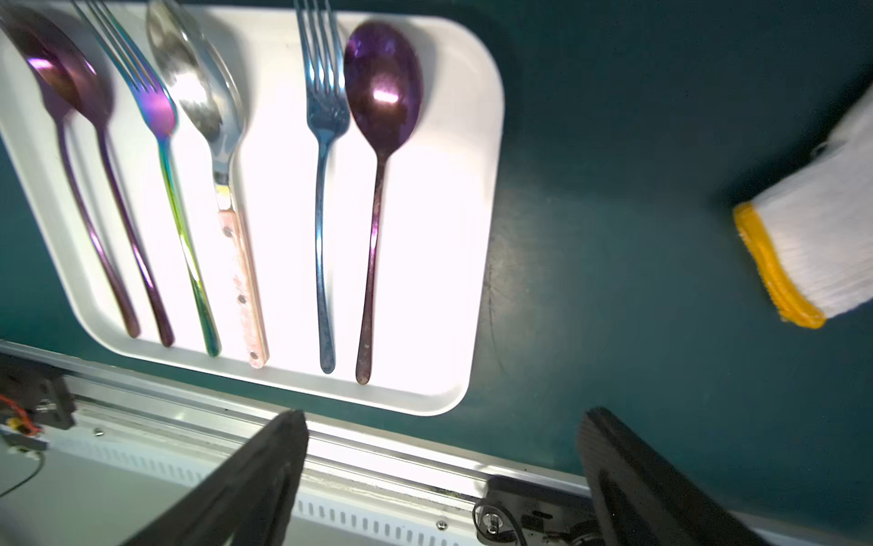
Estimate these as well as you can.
how far r the fingers from the tray near (441, 177) Answer: roughly 12.1 cm
Determine how far the end effector tips are from the fork near (328, 116). Answer: roughly 15.6 cm
how far from the spoon near (383, 69) are the gripper tips right now Answer: roughly 14.5 cm
